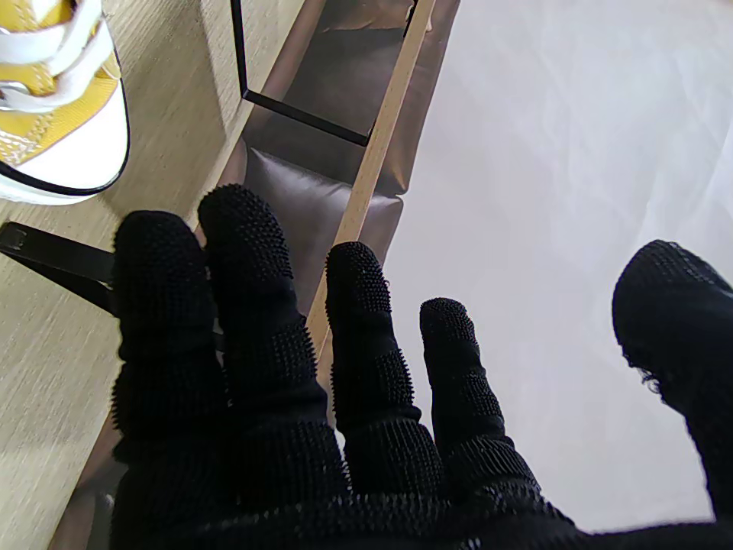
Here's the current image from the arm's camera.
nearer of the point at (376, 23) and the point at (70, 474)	point at (70, 474)
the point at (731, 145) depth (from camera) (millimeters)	587
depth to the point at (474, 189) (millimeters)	528
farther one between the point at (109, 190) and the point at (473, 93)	point at (473, 93)
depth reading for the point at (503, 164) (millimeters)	540
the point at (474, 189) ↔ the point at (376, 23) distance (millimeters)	282
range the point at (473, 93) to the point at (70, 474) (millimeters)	624
